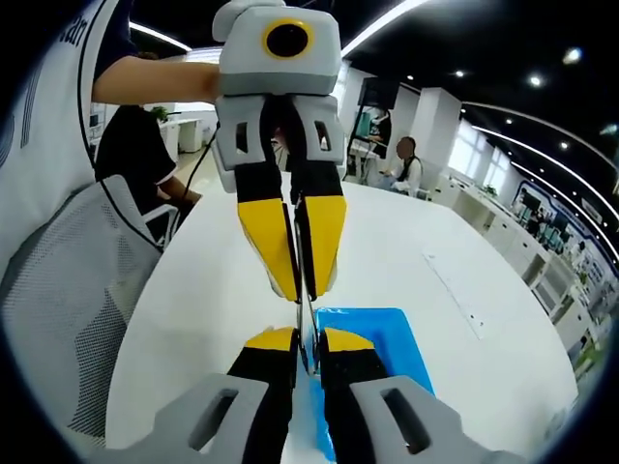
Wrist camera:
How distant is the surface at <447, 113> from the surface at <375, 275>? 446.0 cm
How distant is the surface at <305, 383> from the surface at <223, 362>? 9.4 cm
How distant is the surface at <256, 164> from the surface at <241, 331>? 21.0 cm
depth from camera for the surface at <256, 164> 9.5 cm
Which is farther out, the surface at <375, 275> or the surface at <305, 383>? the surface at <375, 275>
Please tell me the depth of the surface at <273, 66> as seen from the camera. 9.0 cm
